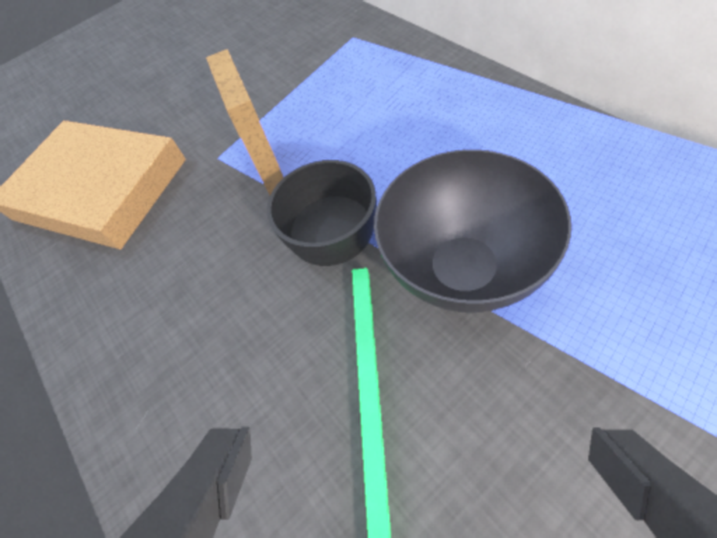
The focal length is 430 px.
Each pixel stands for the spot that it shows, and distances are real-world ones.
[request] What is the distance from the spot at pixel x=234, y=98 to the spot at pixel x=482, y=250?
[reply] ~27.9 cm.
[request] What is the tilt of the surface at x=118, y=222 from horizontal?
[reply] ~89 degrees.
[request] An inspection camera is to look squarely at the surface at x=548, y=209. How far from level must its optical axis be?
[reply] ~17 degrees.
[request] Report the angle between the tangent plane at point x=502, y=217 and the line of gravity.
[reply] ~45 degrees.
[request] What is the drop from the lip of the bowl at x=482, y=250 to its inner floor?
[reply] ~7.3 cm.
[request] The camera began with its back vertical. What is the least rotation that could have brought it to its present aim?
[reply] ~58 degrees.
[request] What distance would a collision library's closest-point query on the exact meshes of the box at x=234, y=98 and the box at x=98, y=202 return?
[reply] ~8.9 cm.
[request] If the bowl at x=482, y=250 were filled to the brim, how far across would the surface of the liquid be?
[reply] ~15.5 cm.
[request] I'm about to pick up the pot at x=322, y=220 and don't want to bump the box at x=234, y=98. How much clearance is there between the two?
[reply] ~2.4 cm.
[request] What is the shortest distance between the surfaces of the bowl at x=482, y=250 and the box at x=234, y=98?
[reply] ~14.3 cm.
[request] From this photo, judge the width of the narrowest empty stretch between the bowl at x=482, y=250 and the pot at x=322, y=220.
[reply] ~1.6 cm.
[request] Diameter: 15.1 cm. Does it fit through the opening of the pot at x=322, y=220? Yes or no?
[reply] No.
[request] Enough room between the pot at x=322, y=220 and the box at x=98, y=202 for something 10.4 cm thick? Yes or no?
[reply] Yes.
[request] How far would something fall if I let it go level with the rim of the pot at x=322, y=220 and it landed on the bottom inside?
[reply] ~4.6 cm.
